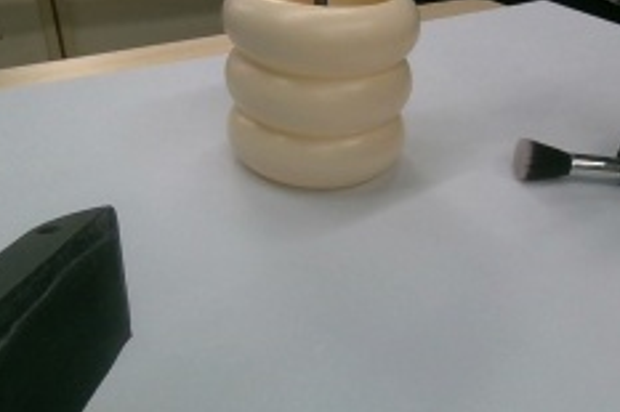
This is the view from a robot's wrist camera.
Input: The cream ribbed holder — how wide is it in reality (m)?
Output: roughly 0.095 m
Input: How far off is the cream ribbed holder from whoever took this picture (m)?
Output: roughly 0.273 m
